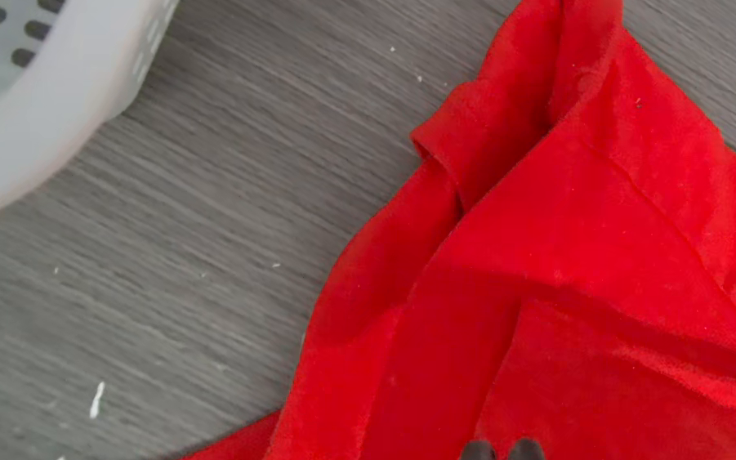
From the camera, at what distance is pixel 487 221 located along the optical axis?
187 mm

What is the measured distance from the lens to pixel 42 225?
0.669 ft

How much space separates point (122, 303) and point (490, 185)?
0.13 meters

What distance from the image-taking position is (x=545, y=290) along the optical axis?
187 mm

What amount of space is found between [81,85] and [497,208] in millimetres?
126

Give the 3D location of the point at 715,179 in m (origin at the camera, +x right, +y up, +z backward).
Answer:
(0.141, 0.018, -0.198)

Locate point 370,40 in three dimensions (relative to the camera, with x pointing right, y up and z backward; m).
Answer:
(0.002, 0.070, -0.213)

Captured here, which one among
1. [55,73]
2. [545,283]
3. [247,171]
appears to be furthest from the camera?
[247,171]

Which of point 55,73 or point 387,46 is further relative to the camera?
point 387,46

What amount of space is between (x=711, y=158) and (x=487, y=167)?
0.09m

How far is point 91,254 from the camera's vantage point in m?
0.20

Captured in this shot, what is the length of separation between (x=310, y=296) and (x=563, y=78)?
0.399 ft

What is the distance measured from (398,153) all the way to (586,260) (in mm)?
80

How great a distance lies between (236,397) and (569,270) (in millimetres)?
119

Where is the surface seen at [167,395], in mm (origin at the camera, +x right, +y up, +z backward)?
(-60, -48, -202)

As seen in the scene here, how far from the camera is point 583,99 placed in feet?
0.63

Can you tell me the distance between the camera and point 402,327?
18.4 cm

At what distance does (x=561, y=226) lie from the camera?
18.8 centimetres

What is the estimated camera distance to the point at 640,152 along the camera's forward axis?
0.646 ft

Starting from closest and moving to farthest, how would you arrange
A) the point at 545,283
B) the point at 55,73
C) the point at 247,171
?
the point at 55,73
the point at 545,283
the point at 247,171

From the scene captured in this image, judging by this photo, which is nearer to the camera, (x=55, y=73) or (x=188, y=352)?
(x=55, y=73)

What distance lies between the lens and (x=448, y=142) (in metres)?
0.20

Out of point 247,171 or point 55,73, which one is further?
point 247,171
